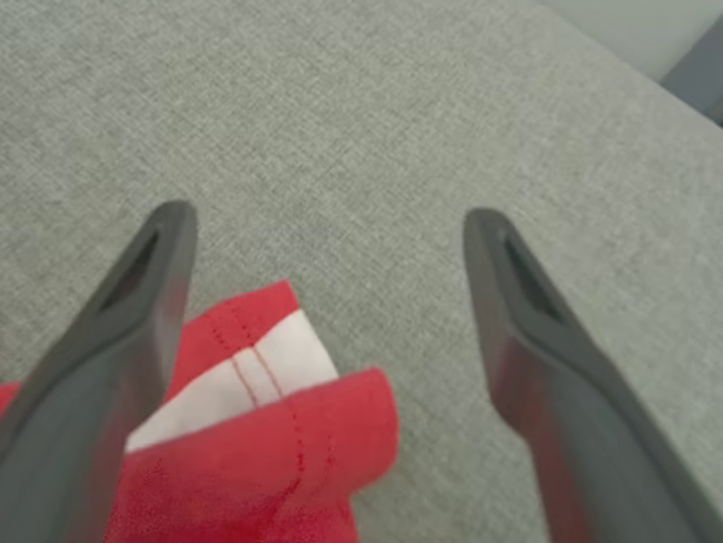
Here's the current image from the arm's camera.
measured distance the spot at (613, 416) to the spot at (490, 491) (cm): 8.4
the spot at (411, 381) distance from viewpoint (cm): 15.7
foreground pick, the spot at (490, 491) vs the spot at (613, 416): spot at (613, 416)
